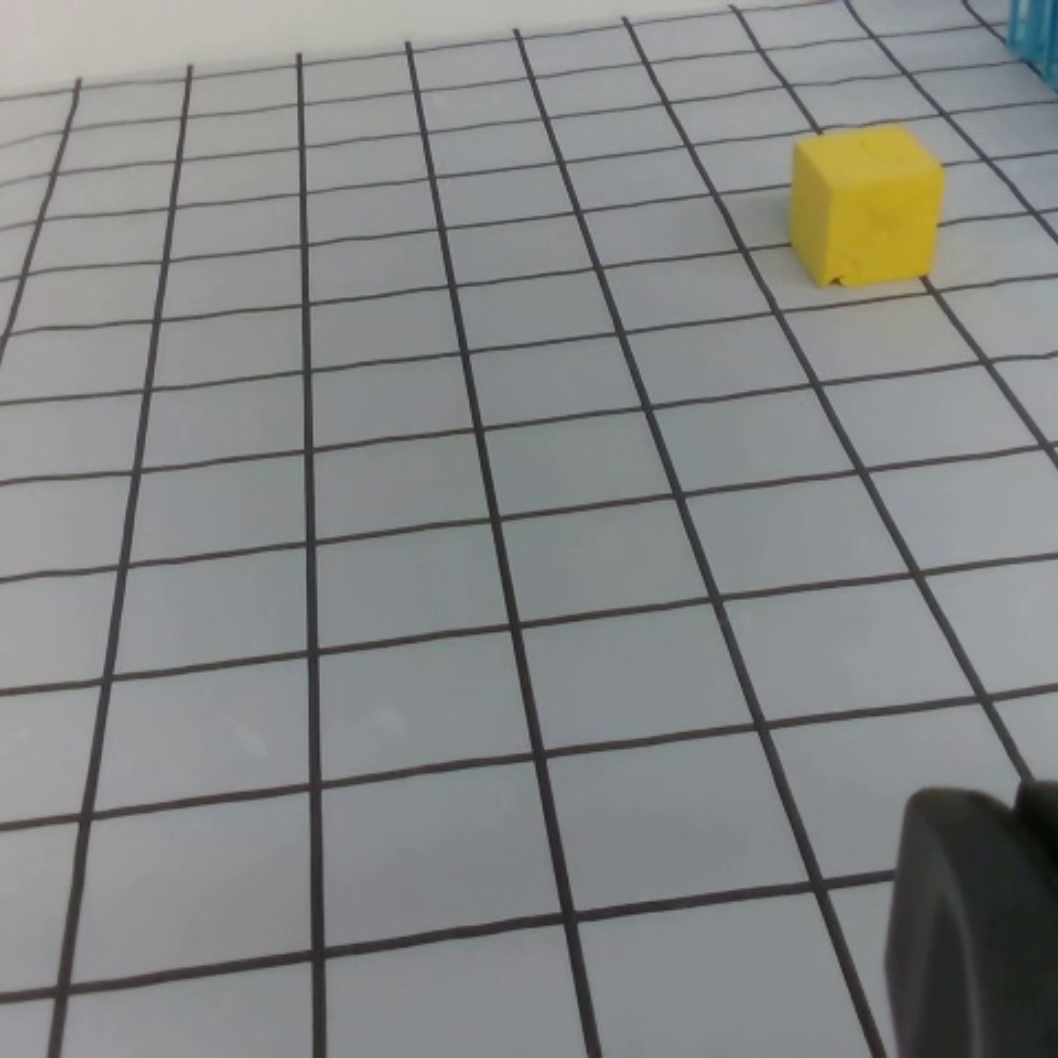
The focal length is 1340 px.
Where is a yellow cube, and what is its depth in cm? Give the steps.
Pixel: (865, 210)
Opposite edges: (867, 128), (867, 283)
Apparent size = 283 - 128 = 155 px
True size: about 5.1 cm
Distance from the camera = focal length * true size / apparent size = 1340 * 5.1 / 155 = 44.1 cm
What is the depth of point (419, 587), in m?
0.348
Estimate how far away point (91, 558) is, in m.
0.365
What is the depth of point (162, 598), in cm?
35.1
